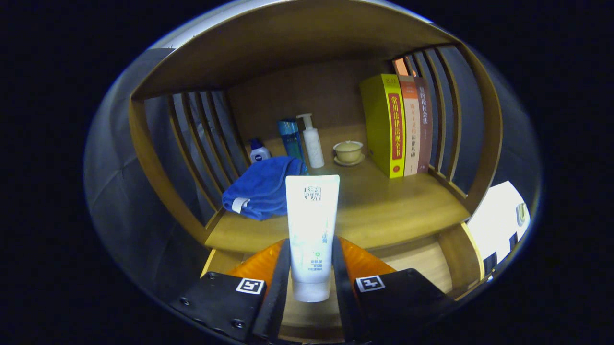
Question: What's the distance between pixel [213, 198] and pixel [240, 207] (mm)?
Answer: 97

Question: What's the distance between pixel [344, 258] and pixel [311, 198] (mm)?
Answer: 58

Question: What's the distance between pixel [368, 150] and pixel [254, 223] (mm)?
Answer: 403

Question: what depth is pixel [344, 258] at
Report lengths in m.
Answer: 0.100

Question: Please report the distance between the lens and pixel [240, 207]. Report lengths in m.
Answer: 0.293

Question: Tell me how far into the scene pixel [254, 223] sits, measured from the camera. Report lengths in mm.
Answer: 300

